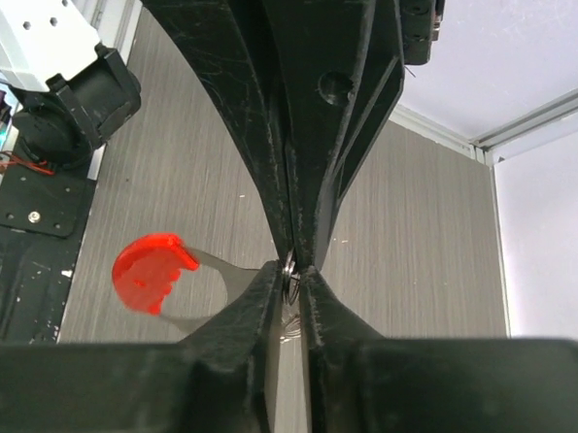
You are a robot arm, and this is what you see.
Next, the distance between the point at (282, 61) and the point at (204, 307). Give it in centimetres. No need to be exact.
Straight line: 42 cm.
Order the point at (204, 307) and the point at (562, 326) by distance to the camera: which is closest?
Closer: the point at (204, 307)
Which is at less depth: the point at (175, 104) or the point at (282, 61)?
It's the point at (282, 61).
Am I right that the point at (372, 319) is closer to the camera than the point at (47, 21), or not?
no
